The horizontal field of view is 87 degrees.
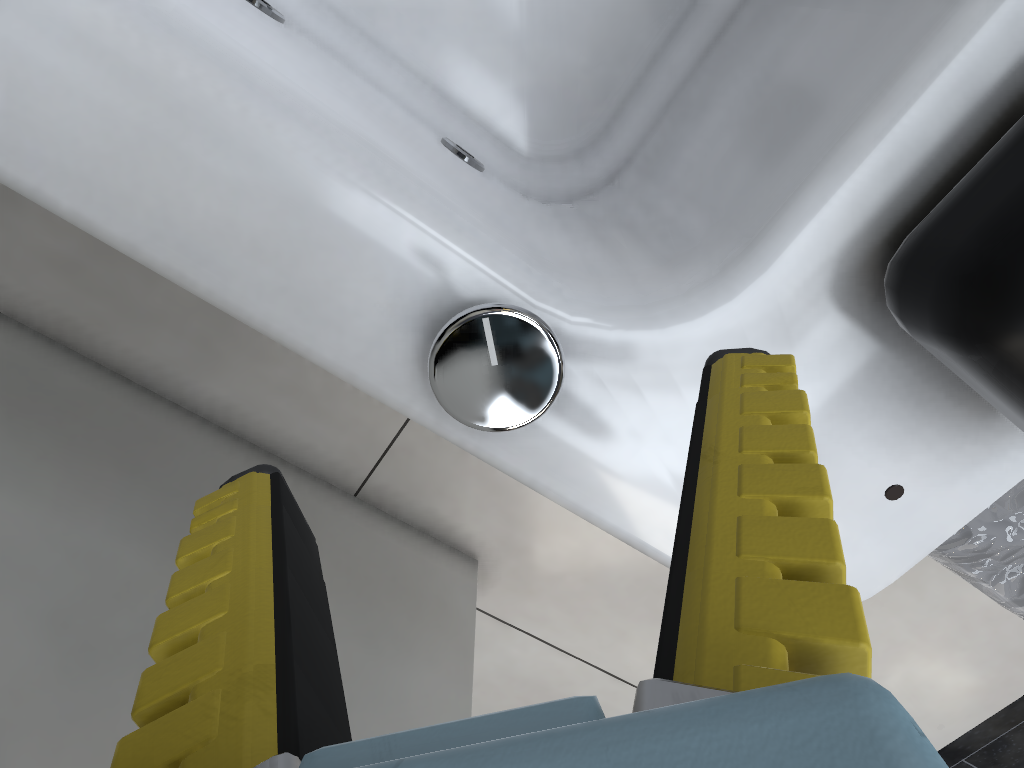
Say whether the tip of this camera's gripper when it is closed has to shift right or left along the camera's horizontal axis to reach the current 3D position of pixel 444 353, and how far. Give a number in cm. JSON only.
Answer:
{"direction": "left", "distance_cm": 1.9}

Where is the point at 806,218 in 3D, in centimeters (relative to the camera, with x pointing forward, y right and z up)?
(18.5, 10.1, 5.7)

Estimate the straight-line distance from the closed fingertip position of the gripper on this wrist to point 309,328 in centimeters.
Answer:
9.6

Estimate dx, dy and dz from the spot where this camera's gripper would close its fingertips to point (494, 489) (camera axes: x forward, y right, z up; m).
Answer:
(0.545, -0.019, -0.116)

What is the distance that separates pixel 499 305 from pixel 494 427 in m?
0.045

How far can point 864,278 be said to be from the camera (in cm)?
19.2

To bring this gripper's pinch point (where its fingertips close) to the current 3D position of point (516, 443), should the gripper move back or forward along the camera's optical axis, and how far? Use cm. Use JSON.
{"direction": "forward", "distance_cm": 7.6}

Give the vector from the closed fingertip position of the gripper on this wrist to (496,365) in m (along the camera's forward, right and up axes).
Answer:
(0.044, -0.002, 0.025)

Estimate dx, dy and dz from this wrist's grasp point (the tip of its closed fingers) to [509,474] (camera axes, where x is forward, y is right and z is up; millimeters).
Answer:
(90, 3, -20)

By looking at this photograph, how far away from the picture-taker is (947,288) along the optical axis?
0.499ft

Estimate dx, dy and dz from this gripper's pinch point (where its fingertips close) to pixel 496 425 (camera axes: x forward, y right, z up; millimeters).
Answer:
(53, -2, 4)

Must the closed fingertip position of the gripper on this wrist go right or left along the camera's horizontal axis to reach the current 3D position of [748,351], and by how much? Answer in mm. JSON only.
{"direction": "right", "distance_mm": 58}

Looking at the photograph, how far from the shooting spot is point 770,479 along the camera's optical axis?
82 mm

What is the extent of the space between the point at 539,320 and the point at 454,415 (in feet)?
0.149

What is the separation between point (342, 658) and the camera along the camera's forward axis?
0.496 m

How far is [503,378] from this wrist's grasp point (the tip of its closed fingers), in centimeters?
5.1

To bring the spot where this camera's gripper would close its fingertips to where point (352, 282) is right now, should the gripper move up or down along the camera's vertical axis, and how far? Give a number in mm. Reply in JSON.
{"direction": "up", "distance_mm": 54}

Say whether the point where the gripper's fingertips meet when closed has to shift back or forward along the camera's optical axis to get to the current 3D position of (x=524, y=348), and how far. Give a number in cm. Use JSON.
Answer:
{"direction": "forward", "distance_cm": 4.2}

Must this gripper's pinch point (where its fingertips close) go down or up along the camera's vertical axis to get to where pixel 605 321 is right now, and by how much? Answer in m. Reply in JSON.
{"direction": "up", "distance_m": 0.042}

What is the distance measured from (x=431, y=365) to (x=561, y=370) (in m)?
0.045
